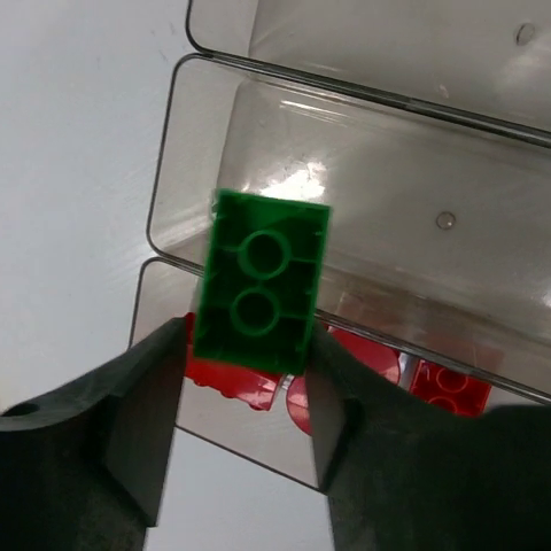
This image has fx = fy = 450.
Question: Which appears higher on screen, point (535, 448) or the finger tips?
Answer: The finger tips

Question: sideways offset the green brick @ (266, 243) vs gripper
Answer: Right by 0.8 centimetres

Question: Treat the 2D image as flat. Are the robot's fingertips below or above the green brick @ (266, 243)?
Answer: Below

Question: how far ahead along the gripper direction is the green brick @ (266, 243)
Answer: 1.3 centimetres

